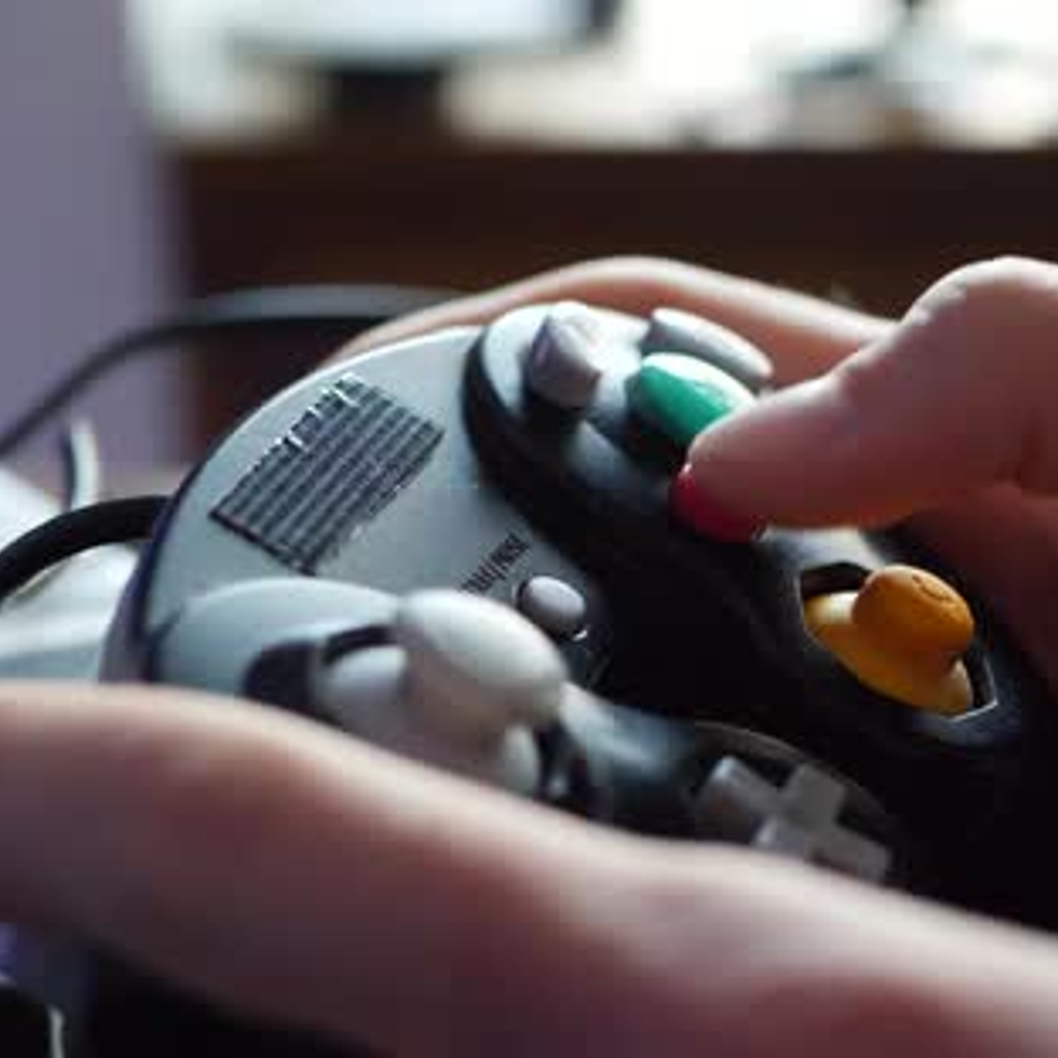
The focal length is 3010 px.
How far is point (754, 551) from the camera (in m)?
0.350
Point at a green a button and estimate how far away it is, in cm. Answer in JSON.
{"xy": [683, 395], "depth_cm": 35.9}
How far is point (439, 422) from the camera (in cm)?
35.0
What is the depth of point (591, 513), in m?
0.345
